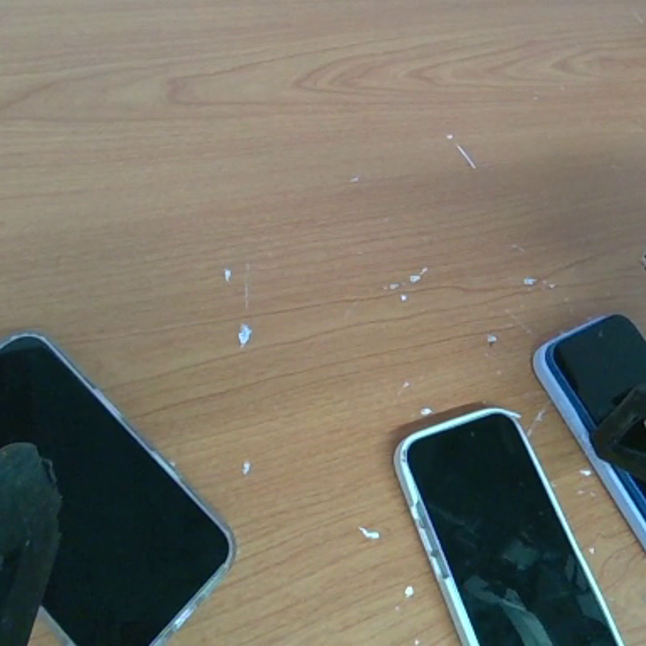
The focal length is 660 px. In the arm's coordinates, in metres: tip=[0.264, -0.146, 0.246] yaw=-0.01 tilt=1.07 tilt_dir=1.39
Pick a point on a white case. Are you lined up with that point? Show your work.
White case: at (444, 577)
Going straight down, the gripper lands at: (207, 627)
Error right in the image ≈ 0.108 m
Error up in the image ≈ 0.023 m
Image right, in the arm's axes = (cos(yaw), sin(yaw)) = (cos(-0.01), sin(-0.01)) = (1.000, -0.010)
Image up, in the arm's axes = (-sin(yaw), cos(yaw)) = (0.010, 1.000)
Move = error right × image right + error up × image up = 0.108 × (1.000, -0.010) + 0.023 × (0.010, 1.000) = (0.108, 0.022) m
Target = tip + move = (0.264, -0.146) + (0.108, 0.022) = (0.372, -0.124) m
Distance to move = √(0.108² + 0.022²) = 0.110 m
Lined up (within 0.02 m)? 0.110 ≥ 0.02, so no
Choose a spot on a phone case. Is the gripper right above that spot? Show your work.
Phone case: at (182, 619)
Going straight down, the gripper lands at: (207, 627)
Error right in the image ≈ -0.012 m
Error up in the image ≈ 0.002 m
Image right, in the arm's axes = (cos(yaw), sin(yaw)) = (cos(-0.01), sin(-0.01)) = (1.000, -0.010)
Image up, in the arm's axes = (-sin(yaw), cos(yaw)) = (0.010, 1.000)
Move = error right × image right + error up × image up = -0.012 × (1.000, -0.010) + 0.002 × (0.010, 1.000) = (-0.012, 0.002) m
Target = tip + move = (0.264, -0.146) + (-0.012, 0.002) = (0.252, -0.144) m
Distance to move = √((-0.012)² + 0.002²) = 0.012 m
Lined up (within 0.02 m)? 0.012 < 0.02, so yes
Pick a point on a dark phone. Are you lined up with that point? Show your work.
Dark phone: at (582, 355)
Going straight down, the gripper lands at: (207, 627)
Error right in the image ≈ 0.205 m
Error up in the image ≈ 0.148 m
Image right, in the arm's axes = (cos(yaw), sin(yaw)) = (cos(-0.01), sin(-0.01)) = (1.000, -0.010)
Image up, in the arm's axes = (-sin(yaw), cos(yaw)) = (0.010, 1.000)
Move = error right × image right + error up × image up = 0.205 × (1.000, -0.010) + 0.148 × (0.010, 1.000) = (0.206, 0.146) m
Target = tip + move = (0.264, -0.146) + (0.206, 0.146) = (0.470, 0.000) m
Distance to move = √(0.206² + 0.146²) = 0.252 m
Lined up (within 0.02 m)? 0.252 ≥ 0.02, so no
